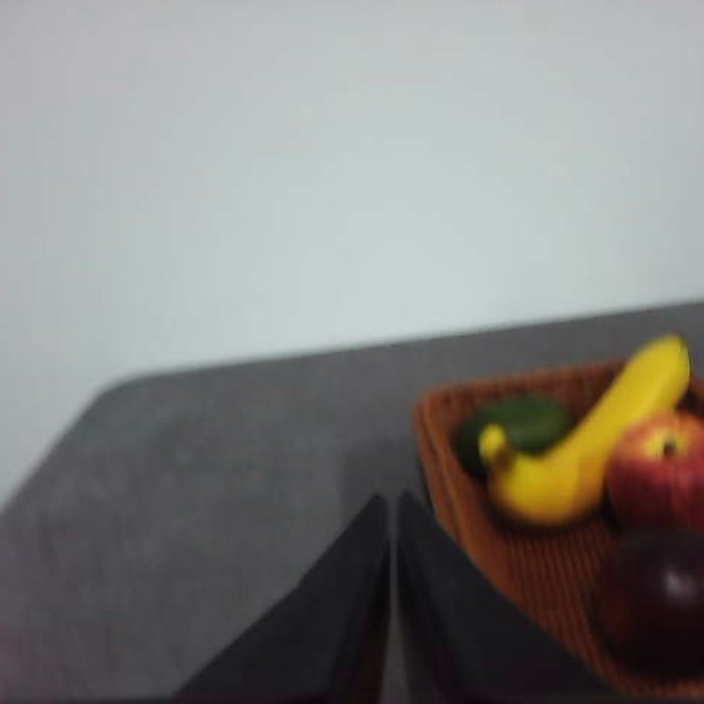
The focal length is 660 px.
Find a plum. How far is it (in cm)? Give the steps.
Location: (666, 603)
Edge pixels: (666, 531), (666, 675)
Size in pixels = 675 − 531 = 144 px
Physical size ≈ 5.9 cm
Distance = focal length × physical size ÷ size in pixels = 660 × 5.9 ÷ 144 = 27.0 cm
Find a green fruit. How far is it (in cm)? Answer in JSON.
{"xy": [524, 423], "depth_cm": 42.8}
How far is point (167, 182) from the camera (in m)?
0.668
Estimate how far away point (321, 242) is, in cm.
70.7
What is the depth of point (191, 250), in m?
0.697
